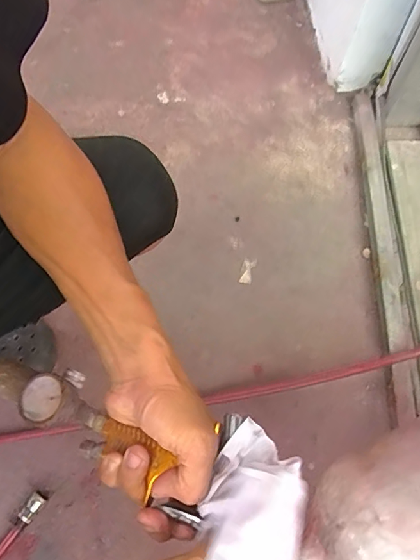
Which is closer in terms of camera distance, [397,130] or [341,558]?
[341,558]

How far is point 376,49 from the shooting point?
765 mm

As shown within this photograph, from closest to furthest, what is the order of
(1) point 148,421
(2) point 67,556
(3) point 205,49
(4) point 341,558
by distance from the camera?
(4) point 341,558, (1) point 148,421, (2) point 67,556, (3) point 205,49

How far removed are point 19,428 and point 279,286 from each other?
0.452 metres

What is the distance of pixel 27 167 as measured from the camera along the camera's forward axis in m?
0.337

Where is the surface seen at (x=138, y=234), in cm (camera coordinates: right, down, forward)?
(-7.7, -4.9, 46.8)

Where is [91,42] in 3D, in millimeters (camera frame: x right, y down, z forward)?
(-256, -511, 947)

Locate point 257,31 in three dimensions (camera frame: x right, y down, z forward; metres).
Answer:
(0.098, -0.525, 0.960)

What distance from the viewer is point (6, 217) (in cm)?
36.1

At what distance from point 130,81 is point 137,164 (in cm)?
54.7

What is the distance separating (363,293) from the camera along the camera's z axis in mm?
704

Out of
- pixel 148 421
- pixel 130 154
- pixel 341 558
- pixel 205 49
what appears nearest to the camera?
pixel 341 558

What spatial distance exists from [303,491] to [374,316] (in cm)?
47.0

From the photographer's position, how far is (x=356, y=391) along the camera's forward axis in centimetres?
64.1

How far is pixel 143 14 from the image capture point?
3.270 ft

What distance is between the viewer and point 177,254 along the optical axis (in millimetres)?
735

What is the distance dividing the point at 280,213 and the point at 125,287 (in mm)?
478

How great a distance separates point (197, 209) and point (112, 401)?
0.495 metres

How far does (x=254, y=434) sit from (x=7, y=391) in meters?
0.216

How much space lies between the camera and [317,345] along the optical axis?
0.664 metres

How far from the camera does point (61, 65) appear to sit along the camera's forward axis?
0.903 meters

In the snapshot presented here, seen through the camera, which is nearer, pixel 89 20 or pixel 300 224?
pixel 300 224

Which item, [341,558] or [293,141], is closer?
[341,558]
